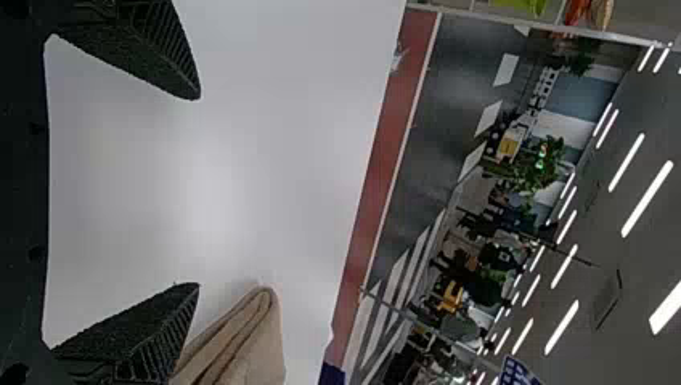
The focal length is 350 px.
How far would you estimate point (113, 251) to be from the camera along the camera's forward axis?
236 millimetres

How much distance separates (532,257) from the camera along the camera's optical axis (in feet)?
25.658

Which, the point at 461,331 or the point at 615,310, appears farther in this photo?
the point at 461,331

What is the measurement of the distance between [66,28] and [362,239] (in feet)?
10.263

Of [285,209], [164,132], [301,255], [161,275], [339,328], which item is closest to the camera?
[164,132]

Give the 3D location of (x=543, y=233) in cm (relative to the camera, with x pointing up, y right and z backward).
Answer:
(-78.7, 376.3, -640.9)

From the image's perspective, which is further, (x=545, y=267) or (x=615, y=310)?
(x=545, y=267)

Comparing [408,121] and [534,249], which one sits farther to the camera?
[534,249]

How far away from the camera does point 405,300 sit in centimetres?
597.6

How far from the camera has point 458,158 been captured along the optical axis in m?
5.329

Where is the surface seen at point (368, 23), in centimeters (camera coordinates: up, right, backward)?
(19.0, 3.1, -39.1)

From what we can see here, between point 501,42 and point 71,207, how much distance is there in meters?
5.605

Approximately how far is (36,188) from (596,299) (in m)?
6.271

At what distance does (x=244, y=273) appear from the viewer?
38.0cm

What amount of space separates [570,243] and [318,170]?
840.2 cm

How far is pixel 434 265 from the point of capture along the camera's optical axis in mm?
6805

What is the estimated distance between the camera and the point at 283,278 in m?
0.461

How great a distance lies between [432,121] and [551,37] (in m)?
7.268

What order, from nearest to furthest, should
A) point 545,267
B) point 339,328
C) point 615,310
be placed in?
point 339,328 < point 615,310 < point 545,267

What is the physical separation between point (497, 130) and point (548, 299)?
12.010 feet

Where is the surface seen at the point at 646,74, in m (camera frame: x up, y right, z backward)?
(2.649, 6.934, -7.815)

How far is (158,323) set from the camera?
145 millimetres

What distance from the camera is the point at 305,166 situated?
39.9 cm
